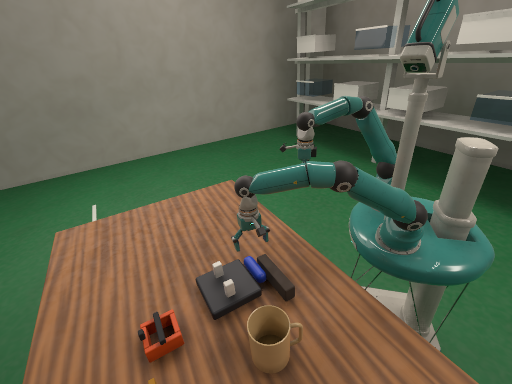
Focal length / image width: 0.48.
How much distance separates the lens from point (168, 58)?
4.257 m

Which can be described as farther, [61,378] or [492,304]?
[492,304]

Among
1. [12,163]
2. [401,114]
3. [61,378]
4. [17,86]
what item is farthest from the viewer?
[12,163]

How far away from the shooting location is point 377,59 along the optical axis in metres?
3.268

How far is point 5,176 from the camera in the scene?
379.9 cm

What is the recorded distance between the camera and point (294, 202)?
295.6cm

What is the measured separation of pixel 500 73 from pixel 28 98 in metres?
6.211

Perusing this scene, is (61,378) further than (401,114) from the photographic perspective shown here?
No

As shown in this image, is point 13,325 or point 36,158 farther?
point 36,158

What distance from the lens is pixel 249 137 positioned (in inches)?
209.77

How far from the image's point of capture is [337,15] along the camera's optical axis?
4.835 m

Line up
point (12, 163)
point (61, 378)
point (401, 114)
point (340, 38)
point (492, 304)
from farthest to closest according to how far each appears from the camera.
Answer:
point (340, 38)
point (12, 163)
point (401, 114)
point (492, 304)
point (61, 378)

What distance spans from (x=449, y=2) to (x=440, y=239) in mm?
800

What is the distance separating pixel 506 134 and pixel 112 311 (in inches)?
125.97

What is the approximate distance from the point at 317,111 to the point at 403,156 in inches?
14.45

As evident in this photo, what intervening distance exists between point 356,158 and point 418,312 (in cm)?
303.4

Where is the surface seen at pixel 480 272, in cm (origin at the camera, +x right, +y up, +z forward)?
(78.9, -28.3, 89.8)

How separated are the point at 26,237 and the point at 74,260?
230.3 centimetres

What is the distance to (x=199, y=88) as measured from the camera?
468.9 centimetres

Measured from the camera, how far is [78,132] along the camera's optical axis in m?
4.036

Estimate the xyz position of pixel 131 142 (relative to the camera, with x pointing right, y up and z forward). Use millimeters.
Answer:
(-2181, 867, 4473)

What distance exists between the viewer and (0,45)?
326.9 cm

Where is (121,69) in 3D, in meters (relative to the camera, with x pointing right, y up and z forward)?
(-2.105, 1.917, 3.996)
